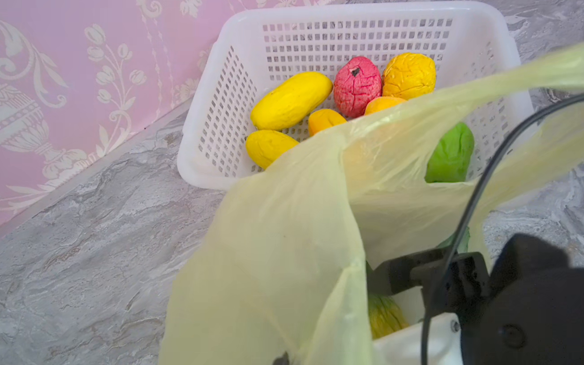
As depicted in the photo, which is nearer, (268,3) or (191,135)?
(191,135)

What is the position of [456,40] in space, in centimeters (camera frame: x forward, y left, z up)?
(40.0, -21.2, 17.1)

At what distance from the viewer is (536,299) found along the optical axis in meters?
0.087

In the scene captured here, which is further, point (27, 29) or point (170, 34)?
point (170, 34)

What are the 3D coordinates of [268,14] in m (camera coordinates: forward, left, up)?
(0.418, 0.031, 0.210)

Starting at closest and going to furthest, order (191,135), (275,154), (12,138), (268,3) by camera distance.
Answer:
1. (191,135)
2. (275,154)
3. (12,138)
4. (268,3)

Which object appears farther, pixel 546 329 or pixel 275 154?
pixel 275 154

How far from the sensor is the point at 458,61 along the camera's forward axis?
410 millimetres

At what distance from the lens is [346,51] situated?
433mm

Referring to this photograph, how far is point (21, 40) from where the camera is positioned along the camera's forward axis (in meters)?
0.355

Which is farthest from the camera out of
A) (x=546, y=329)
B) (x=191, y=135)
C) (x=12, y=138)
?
(x=12, y=138)

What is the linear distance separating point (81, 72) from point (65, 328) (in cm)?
31.0

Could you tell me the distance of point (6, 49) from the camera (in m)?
0.352

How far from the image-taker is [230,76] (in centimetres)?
41.0

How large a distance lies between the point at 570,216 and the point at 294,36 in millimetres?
394

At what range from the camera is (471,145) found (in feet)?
1.124

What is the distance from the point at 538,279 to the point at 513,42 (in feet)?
1.144

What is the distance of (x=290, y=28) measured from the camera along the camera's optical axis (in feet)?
1.370

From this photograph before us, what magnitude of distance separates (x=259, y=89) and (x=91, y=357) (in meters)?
0.396

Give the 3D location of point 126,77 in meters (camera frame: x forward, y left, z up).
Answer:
(0.454, 0.244, 0.144)

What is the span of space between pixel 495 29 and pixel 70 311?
1.962 feet

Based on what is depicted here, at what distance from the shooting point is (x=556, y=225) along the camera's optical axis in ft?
1.127

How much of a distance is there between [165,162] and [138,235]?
11.1 cm
